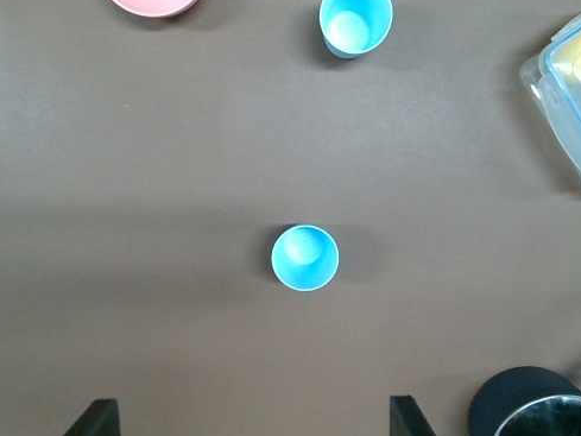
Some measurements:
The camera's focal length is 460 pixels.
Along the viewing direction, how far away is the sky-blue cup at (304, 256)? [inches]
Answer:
The camera sees the sky-blue cup at (304, 256) at a depth of 24in.
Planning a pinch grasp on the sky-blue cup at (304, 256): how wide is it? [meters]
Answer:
Side to side, the width of the sky-blue cup at (304, 256) is about 0.08m.
